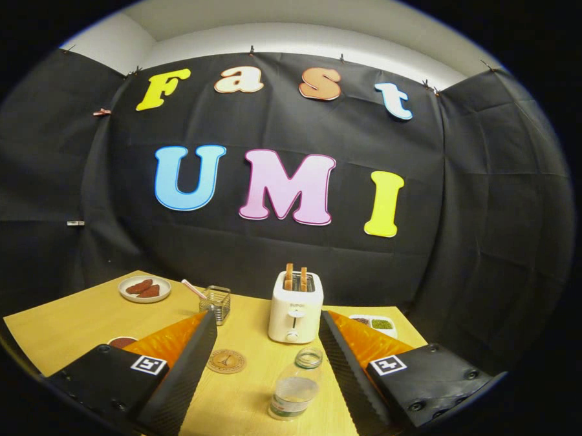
<question>What's the as-the-crow-flies distance from the spot at pixel (183, 215) to the plate at (145, 289) in mm? Leave out the unit.</question>
<answer>366</answer>
<question>How much distance separates the camera from the spot at pixel (277, 134) in mm? Leave out the unit.</question>
<answer>770</answer>
<question>Let me know whether the white toaster at (295, 309) is farther from the camera than 700 mm. Write 1 for yes and 0 for no.</question>
<answer>0</answer>
<question>Is the round brown coaster at (226, 360) more than 200 mm from where the picture was taken? Write 1 for yes and 0 for no.</question>
<answer>1</answer>
<question>Is the distance from the camera to the plate at (145, 289) smaller than the distance from the camera to the spot at pixel (174, 188)? Write 1 for yes and 0 for no.</question>
<answer>1</answer>
<question>Identify whichever of the spot at pixel (196, 341) and the small white dish at (377, 323) lies farther from the camera.</question>
<answer>small white dish at (377, 323)</answer>
<question>the depth at the spot at pixel (183, 215) in mm? Leave out the unit.</question>
<answer>771</answer>
